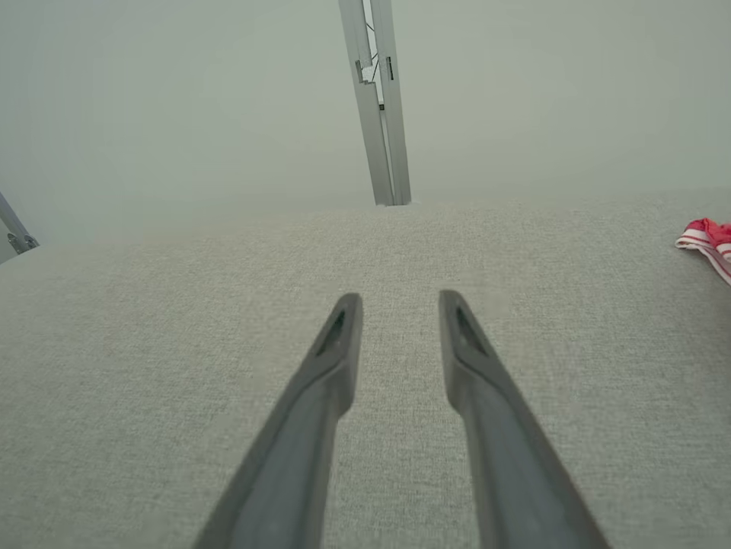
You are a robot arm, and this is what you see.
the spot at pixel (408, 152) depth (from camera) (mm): 705
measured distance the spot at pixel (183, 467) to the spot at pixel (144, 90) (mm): 777
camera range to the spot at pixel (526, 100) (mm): 611
